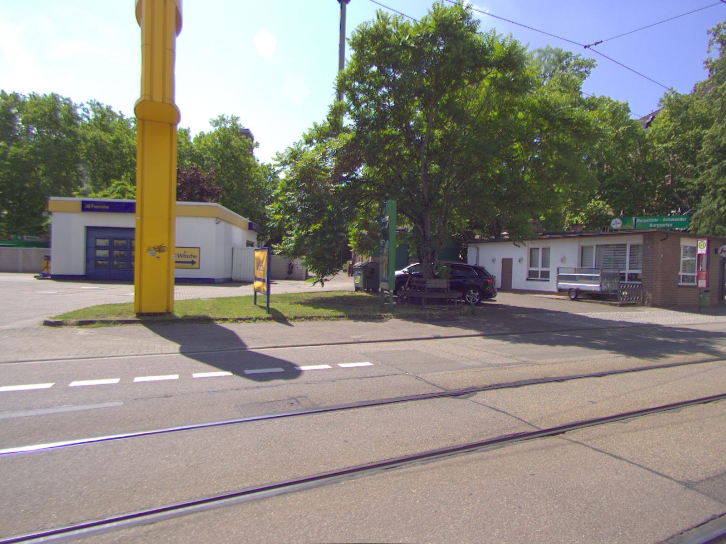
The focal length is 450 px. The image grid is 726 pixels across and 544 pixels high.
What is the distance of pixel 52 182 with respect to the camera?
44.9 meters

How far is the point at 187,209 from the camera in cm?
2579

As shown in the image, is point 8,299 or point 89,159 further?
point 89,159

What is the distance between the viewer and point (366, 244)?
69.1ft

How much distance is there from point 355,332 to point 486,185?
9.44 metres

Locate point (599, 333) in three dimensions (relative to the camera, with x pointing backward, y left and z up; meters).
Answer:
(-10.97, -5.84, -1.46)

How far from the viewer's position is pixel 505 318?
1334 centimetres

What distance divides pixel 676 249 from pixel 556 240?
18.4 ft

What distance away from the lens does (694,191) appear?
4674 centimetres

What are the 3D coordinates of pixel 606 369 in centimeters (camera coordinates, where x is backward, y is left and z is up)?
(-704, -387, -149)

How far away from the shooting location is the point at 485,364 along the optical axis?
23.1 ft

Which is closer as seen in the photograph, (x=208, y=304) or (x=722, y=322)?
(x=208, y=304)

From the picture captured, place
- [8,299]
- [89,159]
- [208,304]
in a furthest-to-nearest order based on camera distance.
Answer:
[89,159] > [8,299] > [208,304]

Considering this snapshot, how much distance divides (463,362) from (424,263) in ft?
30.4

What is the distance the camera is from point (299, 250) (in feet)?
48.0

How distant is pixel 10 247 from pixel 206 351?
4020cm

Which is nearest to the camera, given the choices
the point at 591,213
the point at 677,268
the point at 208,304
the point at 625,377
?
the point at 625,377

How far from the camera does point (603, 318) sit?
14543mm

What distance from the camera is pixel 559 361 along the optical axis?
7.49 metres

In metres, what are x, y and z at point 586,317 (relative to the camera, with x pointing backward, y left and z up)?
(-14.74, -7.40, -1.46)

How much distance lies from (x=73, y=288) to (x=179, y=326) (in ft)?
37.0

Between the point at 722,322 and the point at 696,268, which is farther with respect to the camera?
the point at 696,268

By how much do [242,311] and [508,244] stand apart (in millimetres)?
20989
